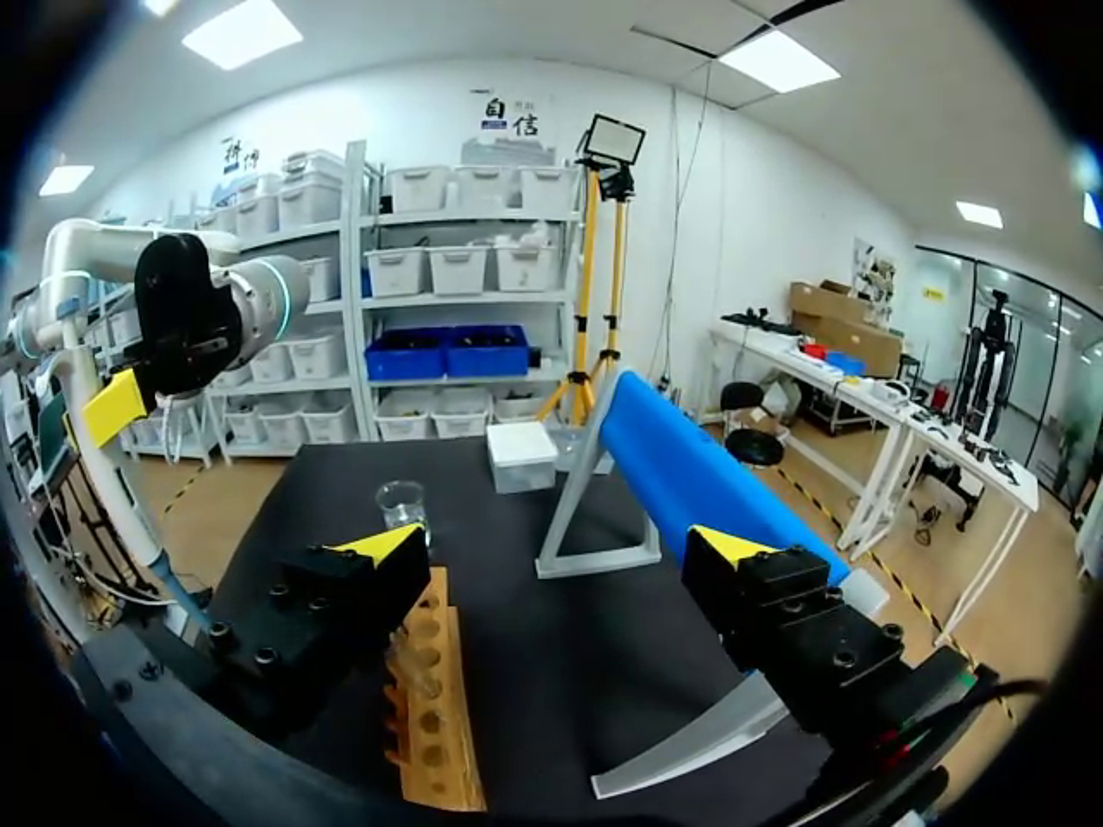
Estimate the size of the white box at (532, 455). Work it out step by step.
True size ≈ 10.8 cm
Edge pixels: (490, 459), (557, 453)
Size in the image = √((557 - 490)² + (459 - 453)²) = 67 px
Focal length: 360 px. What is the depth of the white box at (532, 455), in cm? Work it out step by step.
Depth = focal length · true size / size in the image = 360 · 10.8 / 67 = 58.0 cm
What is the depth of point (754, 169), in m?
2.244
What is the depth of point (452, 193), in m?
1.637
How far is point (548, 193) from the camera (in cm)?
159.7
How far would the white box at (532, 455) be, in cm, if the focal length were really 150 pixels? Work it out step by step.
Depth = focal length · true size / size in the image = 150 · 10.8 / 67 = 24.2 cm
